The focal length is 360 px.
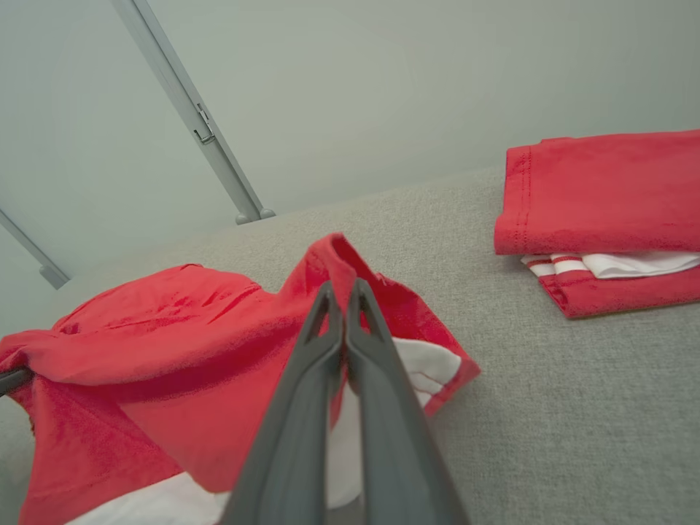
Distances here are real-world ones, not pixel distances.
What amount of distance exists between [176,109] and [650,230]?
75.6cm

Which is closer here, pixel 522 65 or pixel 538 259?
pixel 538 259

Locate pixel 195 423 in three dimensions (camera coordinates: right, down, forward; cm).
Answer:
(-6.6, 6.9, 15.1)

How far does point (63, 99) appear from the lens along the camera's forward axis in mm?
725

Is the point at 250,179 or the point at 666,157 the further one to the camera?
the point at 250,179

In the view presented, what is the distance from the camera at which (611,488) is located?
0.428 feet

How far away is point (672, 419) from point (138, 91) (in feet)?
2.817

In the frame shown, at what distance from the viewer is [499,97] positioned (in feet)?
1.752

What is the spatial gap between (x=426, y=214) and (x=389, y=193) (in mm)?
90

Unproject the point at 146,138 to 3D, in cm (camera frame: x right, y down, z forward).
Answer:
(-43.5, -26.6, 74.4)

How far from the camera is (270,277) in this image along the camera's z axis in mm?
315

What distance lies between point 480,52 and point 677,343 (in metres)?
0.478

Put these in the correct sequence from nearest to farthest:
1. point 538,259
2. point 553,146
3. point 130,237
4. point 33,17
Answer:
point 538,259
point 553,146
point 33,17
point 130,237

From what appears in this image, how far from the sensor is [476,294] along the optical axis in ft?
0.718

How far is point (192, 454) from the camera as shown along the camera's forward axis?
5.68 inches

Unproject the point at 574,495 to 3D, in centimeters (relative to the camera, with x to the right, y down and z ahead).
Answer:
(8.2, 8.5, 13.3)

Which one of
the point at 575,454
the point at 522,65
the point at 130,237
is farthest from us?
the point at 130,237

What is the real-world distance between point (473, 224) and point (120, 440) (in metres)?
0.262

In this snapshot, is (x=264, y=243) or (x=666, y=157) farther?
(x=264, y=243)

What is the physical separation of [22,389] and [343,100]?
55.9 cm

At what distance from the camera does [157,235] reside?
36.91 inches

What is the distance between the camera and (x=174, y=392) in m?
0.165

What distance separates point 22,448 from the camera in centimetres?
26.4
